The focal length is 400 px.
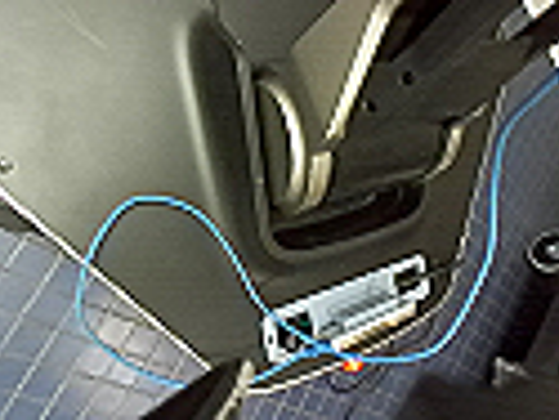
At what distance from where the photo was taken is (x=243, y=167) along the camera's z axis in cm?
33.8

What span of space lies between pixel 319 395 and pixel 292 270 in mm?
618

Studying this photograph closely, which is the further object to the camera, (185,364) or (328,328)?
(185,364)

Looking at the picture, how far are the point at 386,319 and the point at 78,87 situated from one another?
34.8 cm

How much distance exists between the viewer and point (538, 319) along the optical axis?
4.242 feet

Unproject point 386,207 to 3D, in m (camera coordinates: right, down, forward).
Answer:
(0.123, -0.002, 0.456)

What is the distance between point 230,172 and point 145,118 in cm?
8.0

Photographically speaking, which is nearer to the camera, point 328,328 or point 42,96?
point 42,96

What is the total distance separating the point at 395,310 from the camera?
1.362 feet

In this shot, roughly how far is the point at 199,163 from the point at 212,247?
0.075 metres

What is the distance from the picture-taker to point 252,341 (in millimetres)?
378

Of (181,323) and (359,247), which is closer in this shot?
(181,323)

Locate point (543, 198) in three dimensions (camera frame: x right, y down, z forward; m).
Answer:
(0.815, -0.034, 1.205)

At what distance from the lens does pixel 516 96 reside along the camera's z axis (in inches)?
42.20

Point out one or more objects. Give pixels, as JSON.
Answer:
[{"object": "blue cable", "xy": [149, 203]}]

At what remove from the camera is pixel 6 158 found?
28.8cm

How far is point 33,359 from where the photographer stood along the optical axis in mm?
595

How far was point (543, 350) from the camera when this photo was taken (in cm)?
99.1
